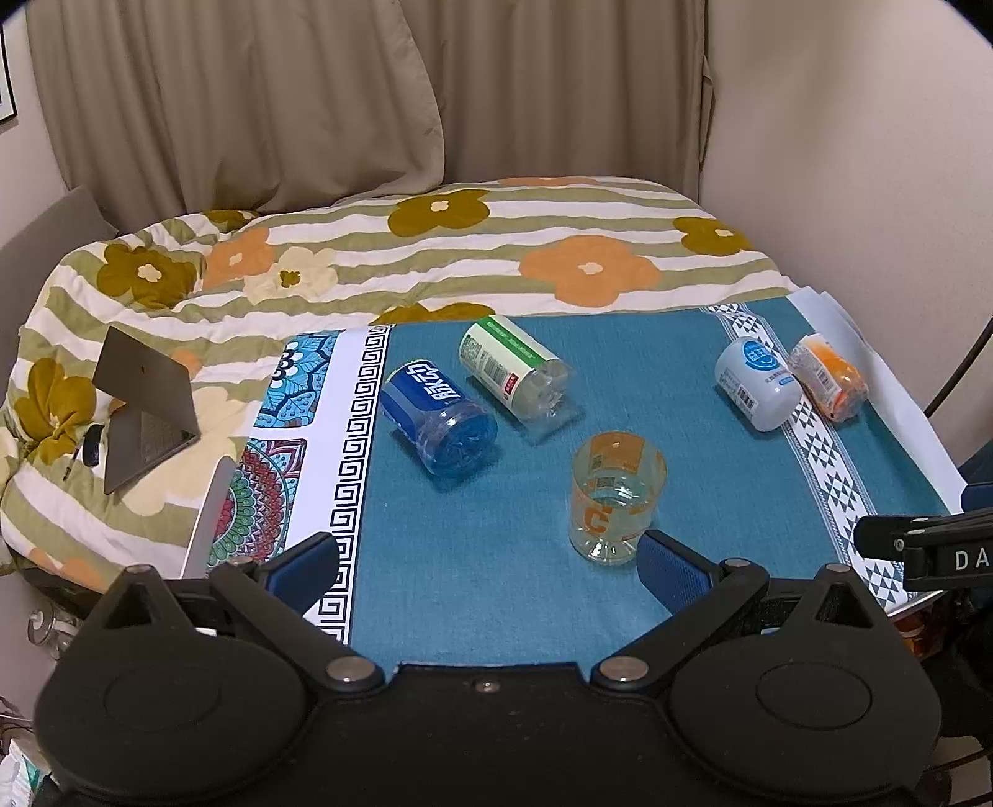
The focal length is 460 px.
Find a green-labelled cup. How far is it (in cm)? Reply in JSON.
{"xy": [514, 372], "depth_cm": 37.5}
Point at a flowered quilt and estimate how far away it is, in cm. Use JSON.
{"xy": [434, 248], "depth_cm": 100.2}
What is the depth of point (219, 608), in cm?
8.2
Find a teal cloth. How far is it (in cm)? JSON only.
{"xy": [497, 590], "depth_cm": 31.3}
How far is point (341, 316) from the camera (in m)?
0.873
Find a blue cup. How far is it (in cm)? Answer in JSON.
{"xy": [436, 418], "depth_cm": 34.1}
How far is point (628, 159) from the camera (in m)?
1.368
